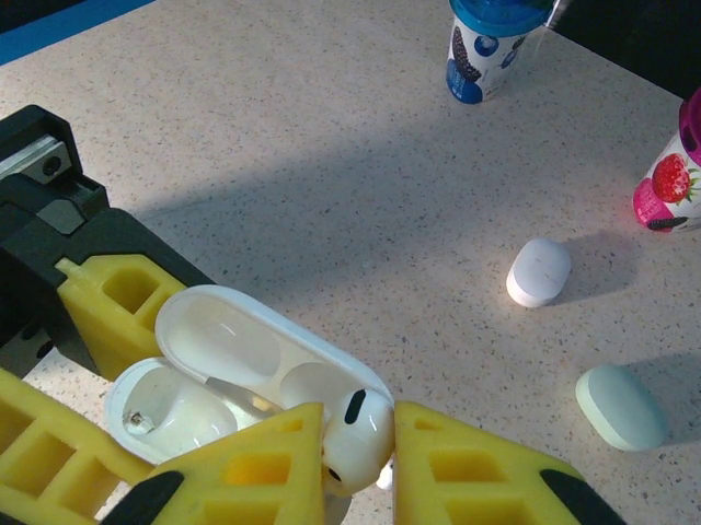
**Question:** I need to know whether the white pebble-shaped case at pixel x=539, y=271 is too wide for fingers that open to 9 cm. Is it?
(A) Yes (B) No
**Answer:** B

**Question:** To reach the small smooth white earbud, which way would the pale green pebble-shaped case at pixel x=621, y=407 need to slide across the image, right or left?
(A) right (B) left
**Answer:** B

**Question:** Measured against the white pebble-shaped case at pixel x=539, y=271, does the small smooth white earbud sit left or right in the frame?
(A) right (B) left
**Answer:** B

**Question:** Which is true of the white pebble-shaped case at pixel x=539, y=271 compared with the small smooth white earbud: it is farther from the camera, or it is closer to the camera?
(A) closer (B) farther
**Answer:** B

**Question:** Relative to the small smooth white earbud, is the pale green pebble-shaped case at pixel x=621, y=407 farther from or closer to the camera?
(A) farther (B) closer
**Answer:** A

**Question:** Toward the white pebble-shaped case at pixel x=539, y=271, does the pale green pebble-shaped case at pixel x=621, y=407 need to move up or down in the image?
(A) down (B) up
**Answer:** B

**Question:** To reach the small smooth white earbud, which vertical direction in the picture must the white pebble-shaped case at pixel x=539, y=271 travel?
(A) up (B) down
**Answer:** B

